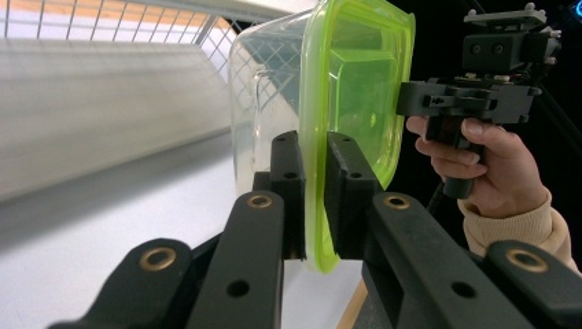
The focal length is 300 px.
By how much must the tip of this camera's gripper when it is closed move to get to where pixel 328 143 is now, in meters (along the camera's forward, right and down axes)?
(0.000, 0.009, -0.003)

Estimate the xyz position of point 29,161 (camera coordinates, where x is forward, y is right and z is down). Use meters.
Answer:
(0.240, -0.213, -0.003)

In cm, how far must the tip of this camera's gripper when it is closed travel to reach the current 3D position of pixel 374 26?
11.6

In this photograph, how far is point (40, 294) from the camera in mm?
212

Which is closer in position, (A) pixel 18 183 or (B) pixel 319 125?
(B) pixel 319 125

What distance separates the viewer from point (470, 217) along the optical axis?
1.081 ft

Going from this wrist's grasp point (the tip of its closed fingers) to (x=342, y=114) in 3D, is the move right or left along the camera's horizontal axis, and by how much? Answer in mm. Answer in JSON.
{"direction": "right", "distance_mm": 29}

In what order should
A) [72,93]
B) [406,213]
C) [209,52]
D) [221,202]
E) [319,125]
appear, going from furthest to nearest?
[209,52] > [221,202] > [72,93] > [319,125] > [406,213]

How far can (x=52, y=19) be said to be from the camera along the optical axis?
12.59 inches

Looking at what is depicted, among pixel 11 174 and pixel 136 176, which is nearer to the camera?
pixel 11 174

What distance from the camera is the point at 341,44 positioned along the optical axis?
0.581ft

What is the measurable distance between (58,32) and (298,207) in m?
0.376

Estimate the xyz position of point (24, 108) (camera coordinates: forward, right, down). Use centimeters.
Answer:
(25.5, -23.1, -4.8)

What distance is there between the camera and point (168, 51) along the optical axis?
1.362 ft

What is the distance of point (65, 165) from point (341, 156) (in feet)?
0.879

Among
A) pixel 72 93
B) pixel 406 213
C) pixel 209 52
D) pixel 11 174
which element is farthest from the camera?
pixel 209 52

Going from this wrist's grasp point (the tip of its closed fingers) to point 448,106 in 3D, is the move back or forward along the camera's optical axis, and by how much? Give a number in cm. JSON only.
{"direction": "forward", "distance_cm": 11.8}

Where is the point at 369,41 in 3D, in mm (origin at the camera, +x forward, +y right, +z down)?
(185, 49, -77)

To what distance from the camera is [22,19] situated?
296 mm

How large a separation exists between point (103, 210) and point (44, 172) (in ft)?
0.179

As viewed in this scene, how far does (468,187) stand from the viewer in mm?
289

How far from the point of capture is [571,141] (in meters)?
0.976

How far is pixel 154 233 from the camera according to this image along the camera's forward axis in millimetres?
287

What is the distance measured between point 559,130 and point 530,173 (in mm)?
974

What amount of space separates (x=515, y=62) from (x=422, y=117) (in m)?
0.083

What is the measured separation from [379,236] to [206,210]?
0.293 metres

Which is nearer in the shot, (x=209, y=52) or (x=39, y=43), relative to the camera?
(x=39, y=43)
